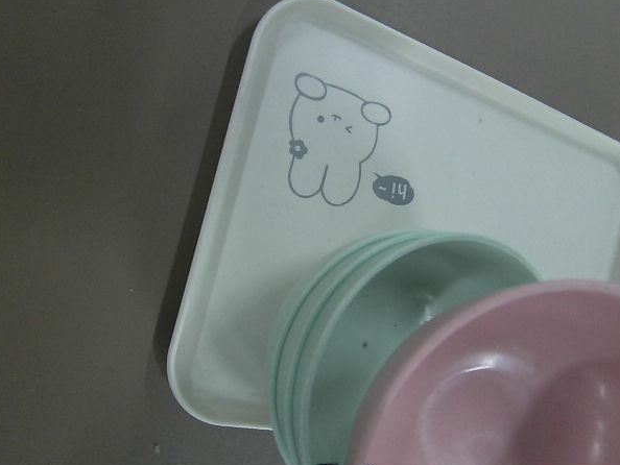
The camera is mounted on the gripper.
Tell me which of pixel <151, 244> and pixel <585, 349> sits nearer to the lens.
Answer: pixel <585, 349>
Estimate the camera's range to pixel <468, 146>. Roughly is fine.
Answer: 30 cm
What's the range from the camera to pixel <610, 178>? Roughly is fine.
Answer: 35 cm
